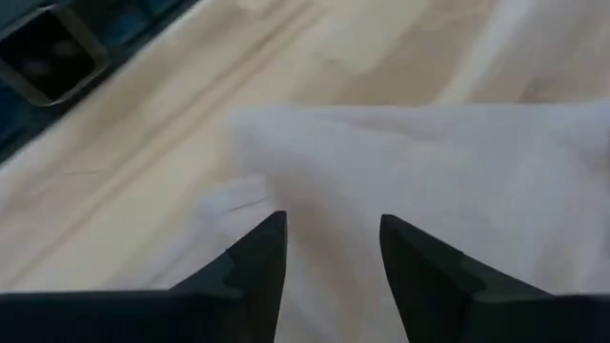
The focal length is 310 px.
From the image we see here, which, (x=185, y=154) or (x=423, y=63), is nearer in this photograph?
(x=185, y=154)

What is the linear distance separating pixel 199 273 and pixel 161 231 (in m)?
0.11

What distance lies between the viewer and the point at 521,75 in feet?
0.66

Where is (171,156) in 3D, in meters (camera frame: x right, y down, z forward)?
(-0.078, -0.009, 0.178)

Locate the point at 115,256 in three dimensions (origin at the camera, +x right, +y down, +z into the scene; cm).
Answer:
(-9.7, 4.3, 15.6)

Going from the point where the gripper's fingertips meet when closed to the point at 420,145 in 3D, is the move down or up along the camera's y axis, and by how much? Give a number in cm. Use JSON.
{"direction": "up", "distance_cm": 3.5}

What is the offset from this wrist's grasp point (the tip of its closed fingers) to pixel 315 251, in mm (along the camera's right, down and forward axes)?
(-5, 22, 49)

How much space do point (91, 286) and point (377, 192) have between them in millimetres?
154

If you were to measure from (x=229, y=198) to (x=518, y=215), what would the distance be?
0.518 ft

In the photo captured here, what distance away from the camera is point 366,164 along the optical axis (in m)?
0.18

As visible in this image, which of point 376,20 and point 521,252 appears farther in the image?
point 376,20

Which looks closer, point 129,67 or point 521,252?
point 521,252

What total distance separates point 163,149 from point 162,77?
0.174 ft

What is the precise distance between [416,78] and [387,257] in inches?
5.67

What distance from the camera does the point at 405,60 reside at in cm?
20.6

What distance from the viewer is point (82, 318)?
0.03 metres

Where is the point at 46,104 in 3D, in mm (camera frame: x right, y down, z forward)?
(-148, -39, 173)

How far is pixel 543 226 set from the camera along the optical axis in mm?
163

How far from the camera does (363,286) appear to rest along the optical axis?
0.496 feet

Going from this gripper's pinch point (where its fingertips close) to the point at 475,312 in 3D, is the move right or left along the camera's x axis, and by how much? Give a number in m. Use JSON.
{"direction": "right", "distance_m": 0.021}

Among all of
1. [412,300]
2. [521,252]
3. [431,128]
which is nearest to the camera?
[412,300]

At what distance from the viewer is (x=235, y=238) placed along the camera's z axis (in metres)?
0.16

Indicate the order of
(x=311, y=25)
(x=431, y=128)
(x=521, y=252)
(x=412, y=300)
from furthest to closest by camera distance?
1. (x=311, y=25)
2. (x=431, y=128)
3. (x=521, y=252)
4. (x=412, y=300)

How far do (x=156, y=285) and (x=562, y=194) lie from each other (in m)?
0.22

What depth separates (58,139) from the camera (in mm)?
181

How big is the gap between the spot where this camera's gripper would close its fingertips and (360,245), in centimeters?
5.6

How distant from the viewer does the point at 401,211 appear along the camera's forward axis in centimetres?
16.6
